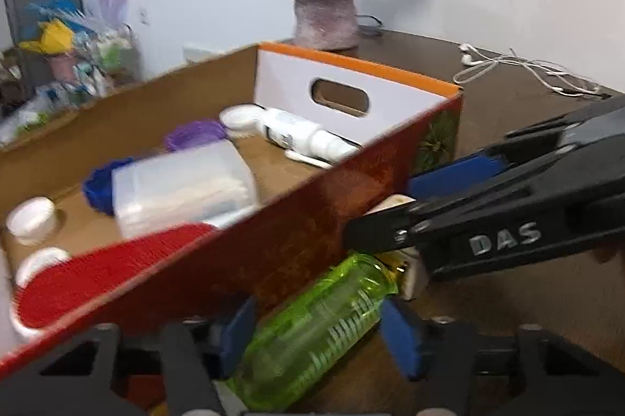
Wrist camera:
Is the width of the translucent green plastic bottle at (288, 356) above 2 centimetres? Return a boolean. True
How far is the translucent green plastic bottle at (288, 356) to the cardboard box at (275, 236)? Roughly 5.0 centimetres.
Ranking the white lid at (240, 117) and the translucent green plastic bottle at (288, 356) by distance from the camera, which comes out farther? The white lid.
